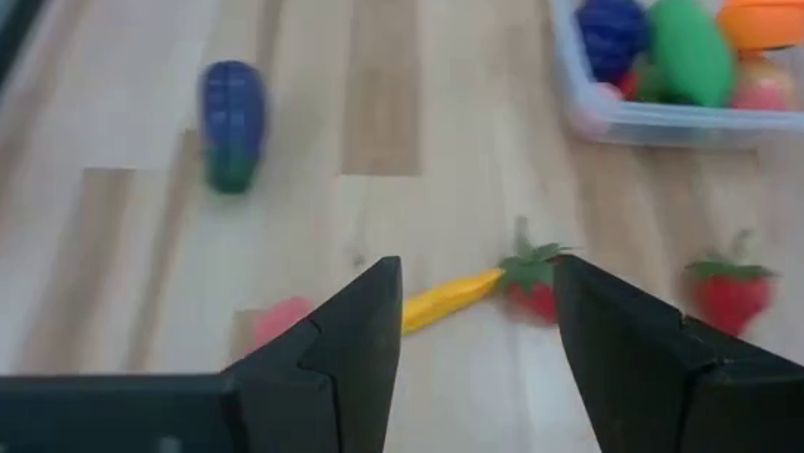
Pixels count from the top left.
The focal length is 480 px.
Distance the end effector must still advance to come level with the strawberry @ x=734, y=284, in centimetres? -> 10.4
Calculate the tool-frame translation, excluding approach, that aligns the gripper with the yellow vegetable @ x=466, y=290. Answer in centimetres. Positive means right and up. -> (0.5, -7.0)
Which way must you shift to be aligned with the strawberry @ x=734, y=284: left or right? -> right
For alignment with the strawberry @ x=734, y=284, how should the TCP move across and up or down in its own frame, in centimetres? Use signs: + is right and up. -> (13.5, -6.8)
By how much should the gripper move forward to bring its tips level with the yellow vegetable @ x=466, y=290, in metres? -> 0.102
